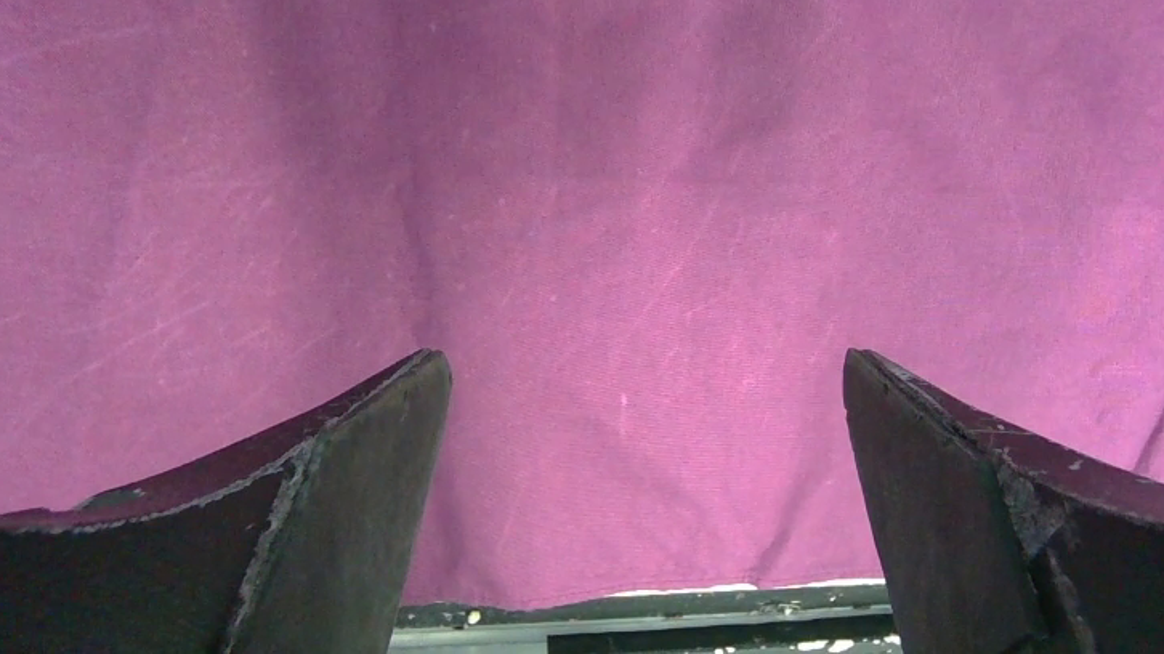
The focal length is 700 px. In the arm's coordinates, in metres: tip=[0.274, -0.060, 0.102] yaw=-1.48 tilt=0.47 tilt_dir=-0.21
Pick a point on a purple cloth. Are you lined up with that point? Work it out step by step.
Purple cloth: pixel (643, 141)
Spot straight below the gripper: (605, 222)
Offset right in the picture ≈ 0.012 m
Offset up in the picture ≈ 0.027 m
Picture right, in the arm's axes = (cos(yaw), sin(yaw)) = (cos(-1.48), sin(-1.48)) = (0.091, -0.996)
Picture up, in the arm's axes = (-sin(yaw), cos(yaw)) = (0.996, 0.091)
Move = offset right × picture right + offset up × picture up = 0.012 × (0.091, -0.996) + 0.027 × (0.996, 0.091) = (0.028, -0.009) m
Target = tip + move = (0.274, -0.060) + (0.028, -0.009) = (0.302, -0.069) m
Length of the move = √(0.028² + (-0.009)²) = 0.029 m
Lined up (within 0.02 m)? 0.029 ≥ 0.02, so no
